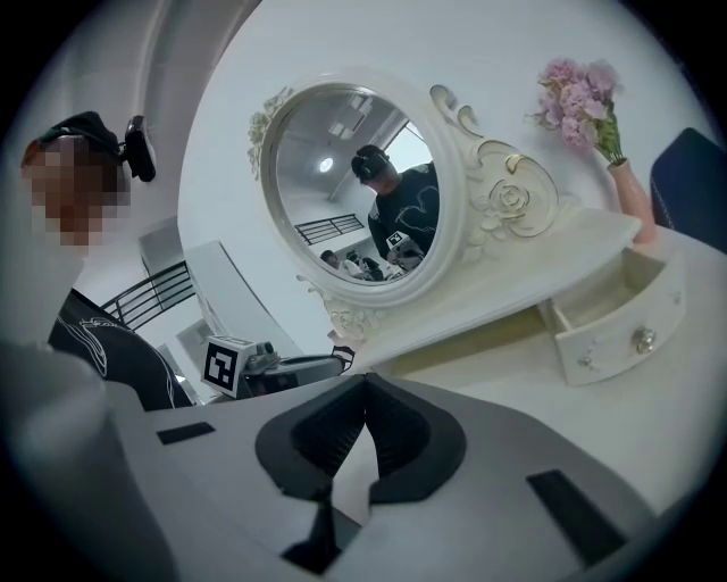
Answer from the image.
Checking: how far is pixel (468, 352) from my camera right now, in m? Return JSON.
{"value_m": 0.305}
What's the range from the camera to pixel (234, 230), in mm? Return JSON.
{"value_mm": 750}
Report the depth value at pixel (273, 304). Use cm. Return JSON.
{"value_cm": 87.7}
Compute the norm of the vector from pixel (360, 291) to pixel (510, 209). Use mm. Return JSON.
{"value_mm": 373}
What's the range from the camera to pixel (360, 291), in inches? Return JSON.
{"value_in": 18.2}
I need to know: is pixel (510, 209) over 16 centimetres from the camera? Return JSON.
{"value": true}
